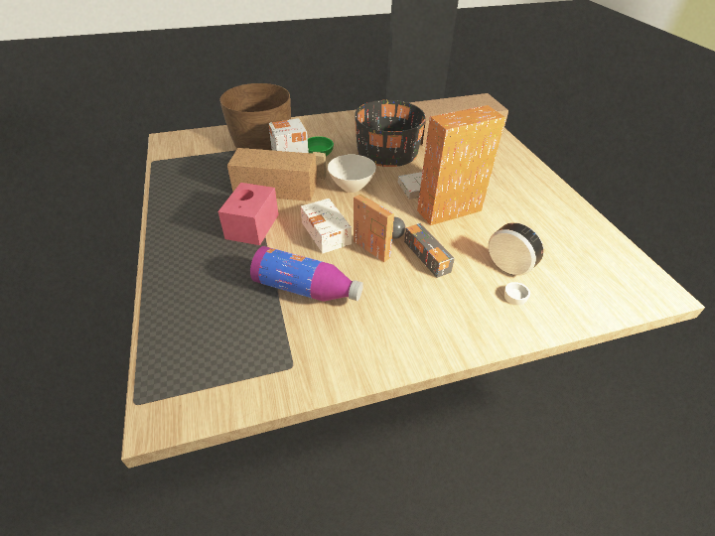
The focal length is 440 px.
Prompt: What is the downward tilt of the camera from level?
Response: ~44°

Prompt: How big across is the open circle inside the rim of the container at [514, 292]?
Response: ~0.03 m

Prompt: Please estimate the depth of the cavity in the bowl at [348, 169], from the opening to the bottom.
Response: ~0.04 m

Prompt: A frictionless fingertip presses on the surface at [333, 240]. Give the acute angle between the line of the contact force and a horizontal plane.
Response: ~0°

